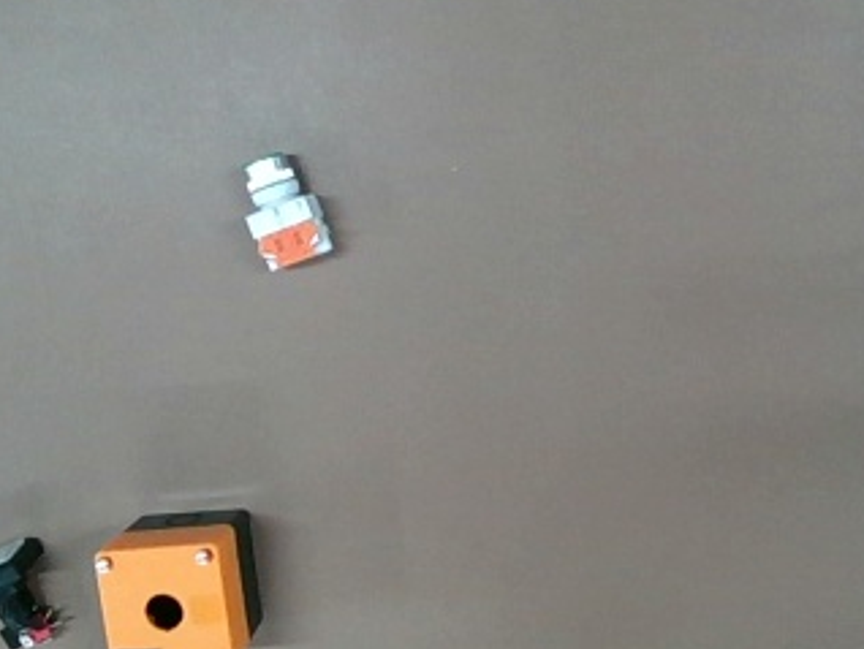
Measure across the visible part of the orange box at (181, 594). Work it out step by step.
Real size ≈ 8.6 cm
Edge pixels: (102, 603), (256, 586)
Size in the image = √((256 − 102)² + (603 − 586)²) = 155 px
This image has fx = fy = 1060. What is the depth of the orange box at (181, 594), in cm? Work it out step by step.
Depth = focal length × real size / size in the image = 1060 × 8.6 / 155 = 58.8 cm
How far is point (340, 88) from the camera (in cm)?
61.3
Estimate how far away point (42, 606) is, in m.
0.655
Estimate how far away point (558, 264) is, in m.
0.626
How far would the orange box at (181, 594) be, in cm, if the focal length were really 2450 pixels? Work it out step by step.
Depth = focal length × real size / size in the image = 2450 × 8.6 / 155 = 135.9 cm
